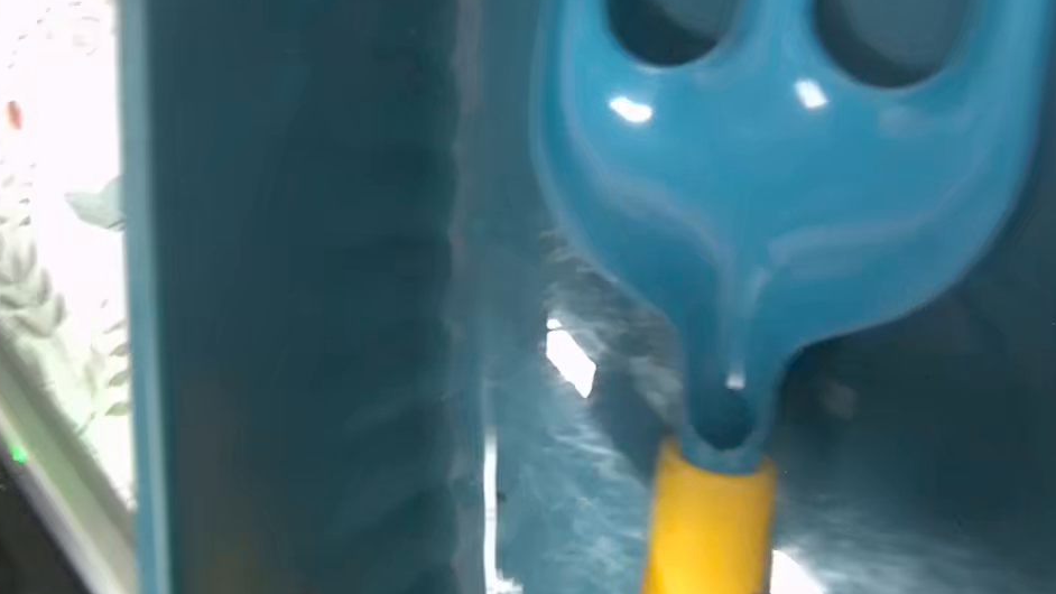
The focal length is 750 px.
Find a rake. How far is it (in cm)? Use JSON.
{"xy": [780, 148], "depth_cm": 11.1}
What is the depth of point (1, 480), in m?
0.21
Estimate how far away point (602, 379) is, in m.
0.14
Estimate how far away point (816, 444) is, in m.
0.13
